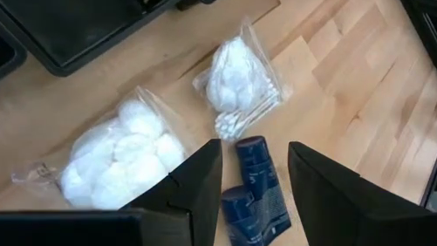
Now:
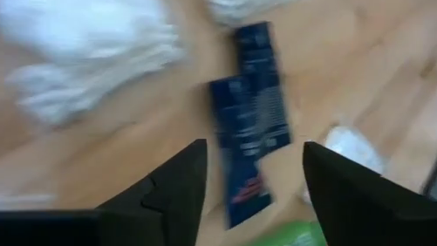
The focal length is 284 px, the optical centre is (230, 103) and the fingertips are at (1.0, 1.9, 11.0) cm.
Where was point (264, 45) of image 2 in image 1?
[261, 160]
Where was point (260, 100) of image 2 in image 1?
[263, 201]
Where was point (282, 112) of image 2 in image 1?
[281, 204]
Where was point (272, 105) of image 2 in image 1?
[273, 201]
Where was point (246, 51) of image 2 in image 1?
[247, 166]
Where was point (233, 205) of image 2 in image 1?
out of view
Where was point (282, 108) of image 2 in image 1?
[281, 200]
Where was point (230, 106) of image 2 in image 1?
[240, 220]
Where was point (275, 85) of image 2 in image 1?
[274, 186]
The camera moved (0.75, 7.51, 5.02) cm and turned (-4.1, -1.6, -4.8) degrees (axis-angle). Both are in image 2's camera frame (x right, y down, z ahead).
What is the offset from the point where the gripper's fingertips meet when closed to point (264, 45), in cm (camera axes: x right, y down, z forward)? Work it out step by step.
Same point in image 1: (261, 160)
Lens distortion: small
With the camera's turn undone = (261, 160) rotated by (4.1, 1.6, 4.8) degrees = (265, 142)
Disparity in y = 142 - 45 = 97 px
Pixels from centre = 142 - 103 = 39 px
Depth = (focal length × move down - pixels from centre × move ahead) / disparity = (284 × 7.51 - 39 × 5.02) / 97 = (2132.84 - 195.78) / 97 = 1937.06 / 97 = 20.0 cm
Right of the camera = (x - centre x) × depth / focal length = (264 - 230) × 20.0 / 284 = 2.4 cm
Down from the camera = (y - centre y) × depth / focal length = (45 - 103) × 20.0 / 284 = -4.1 cm
Offset = (right, down, depth) - fingertips = (2.4, -4.1, 20.0) - (1.0, 1.9, 11.0) = (1.4, -6.0, 9.0) cm
If I closed now, would that point be between the fingertips? no
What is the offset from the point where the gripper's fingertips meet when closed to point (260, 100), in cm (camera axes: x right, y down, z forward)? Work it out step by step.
Same point in image 1: (263, 201)
Lens distortion: small
With the camera's turn undone = (263, 201) rotated by (4.1, 1.6, 4.8) degrees = (263, 182)
Disparity in y = 182 - 100 = 82 px
Pixels from centre = 182 - 103 = 79 px
Depth = (focal length × move down - pixels from centre × move ahead) / disparity = (284 × 7.51 - 79 × 5.02) / 82 = (2132.84 - 396.58) / 82 = 1736.26 / 82 = 21.2 cm
Right of the camera = (x - centre x) × depth / focal length = (260 - 230) × 21.2 / 284 = 2.2 cm
Down from the camera = (y - centre y) × depth / focal length = (100 - 103) × 21.2 / 284 = -0.2 cm
Offset = (right, down, depth) - fingertips = (2.2, -0.2, 21.2) - (1.0, 1.9, 11.0) = (1.2, -2.1, 10.2) cm
If I closed now, would that point be between the fingertips? no
